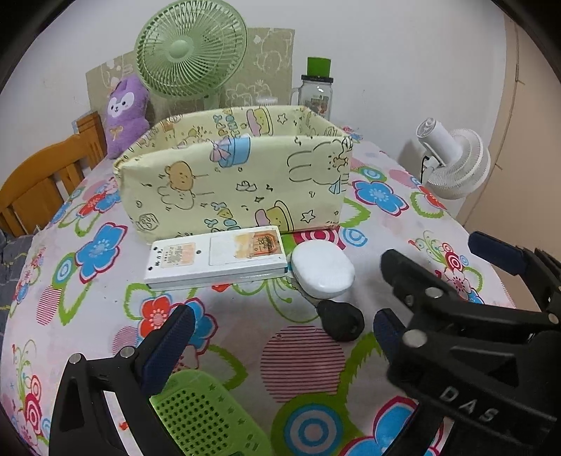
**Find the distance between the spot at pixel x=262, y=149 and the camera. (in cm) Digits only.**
13.9

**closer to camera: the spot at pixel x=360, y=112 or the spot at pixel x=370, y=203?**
spot at pixel x=370, y=203

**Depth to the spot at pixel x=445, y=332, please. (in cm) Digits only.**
5.1

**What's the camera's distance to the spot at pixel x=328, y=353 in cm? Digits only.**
13.3

